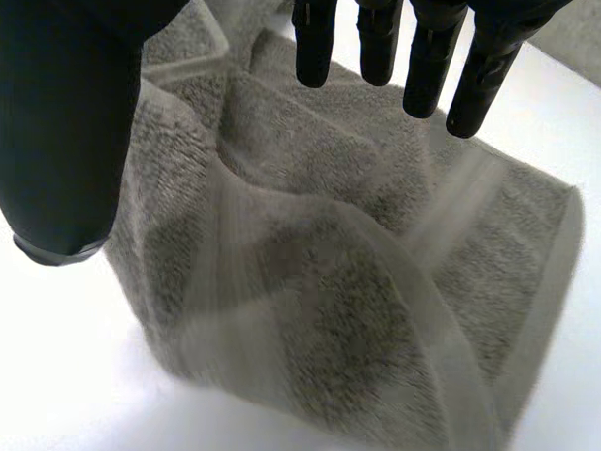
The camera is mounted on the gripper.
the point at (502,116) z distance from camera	38.6 cm.
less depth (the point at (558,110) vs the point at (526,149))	The point at (526,149).
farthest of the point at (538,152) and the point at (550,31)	The point at (550,31).
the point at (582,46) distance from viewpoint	53.1 cm.
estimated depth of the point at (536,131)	38.5 cm.
